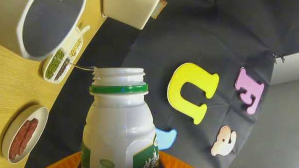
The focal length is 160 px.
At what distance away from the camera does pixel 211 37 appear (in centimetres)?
78.4

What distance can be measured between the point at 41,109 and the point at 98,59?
1.240 feet

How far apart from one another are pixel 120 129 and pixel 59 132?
658mm

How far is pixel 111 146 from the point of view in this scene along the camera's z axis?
0.093m

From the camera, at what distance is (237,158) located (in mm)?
871

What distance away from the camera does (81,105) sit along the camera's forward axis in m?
0.630

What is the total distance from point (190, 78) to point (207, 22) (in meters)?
0.364

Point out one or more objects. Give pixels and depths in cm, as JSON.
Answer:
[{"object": "white plastic bottle", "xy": [118, 151], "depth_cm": 9.3}]

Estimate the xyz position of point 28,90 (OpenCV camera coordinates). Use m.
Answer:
(-0.239, 0.013, 0.263)

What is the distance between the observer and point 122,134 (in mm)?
96

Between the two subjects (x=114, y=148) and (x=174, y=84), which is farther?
(x=174, y=84)

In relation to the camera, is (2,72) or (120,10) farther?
(120,10)

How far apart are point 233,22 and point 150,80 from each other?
0.660 m

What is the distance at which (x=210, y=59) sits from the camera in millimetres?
783

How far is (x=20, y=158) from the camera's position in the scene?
0.264m

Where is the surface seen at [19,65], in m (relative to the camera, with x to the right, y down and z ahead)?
(-0.215, -0.038, 0.210)

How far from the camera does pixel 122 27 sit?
67.1cm

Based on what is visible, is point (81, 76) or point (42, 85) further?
point (81, 76)
